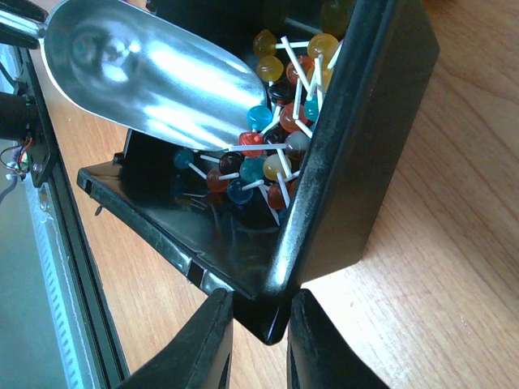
Input: How far off are the gripper fingertips from the black bin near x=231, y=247, in centimeters? Number only.
Output: 3.5
Input: my fingertips and the round blue candy near x=240, y=196: how far apart, in centimeters? Number only.
Output: 9.0
Input: Which way should you move, and how far in each direction, so you point directly at the metal scoop, in centimeters? Number only. Use signs: + is right and up.
Output: (-7.1, 6.0)
Input: Tell me the distance from the viewpoint to the metal scoop. I need it in centimeters. Number only.
Output: 16.4
